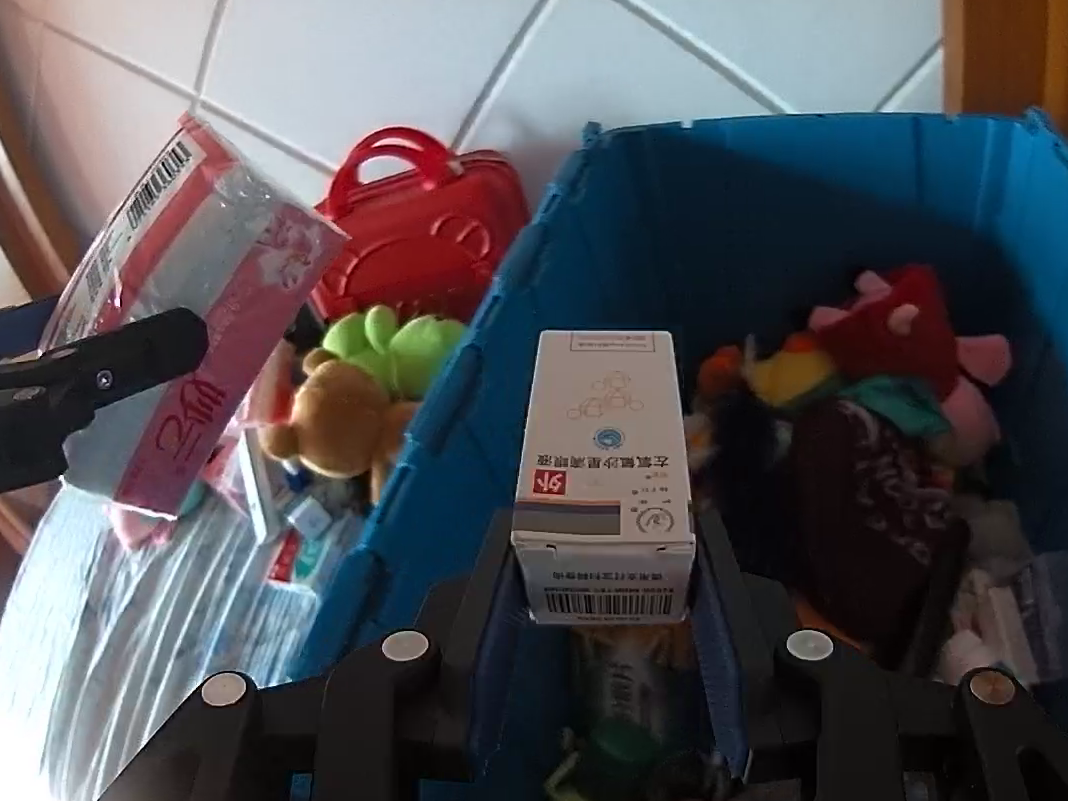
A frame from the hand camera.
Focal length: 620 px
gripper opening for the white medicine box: 3.1 cm.
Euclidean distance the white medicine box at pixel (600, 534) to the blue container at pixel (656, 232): 50.3 cm.
